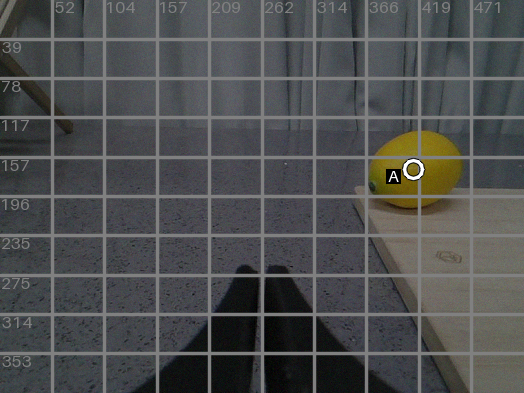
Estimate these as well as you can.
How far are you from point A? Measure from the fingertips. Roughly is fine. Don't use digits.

twenty-six centimetres

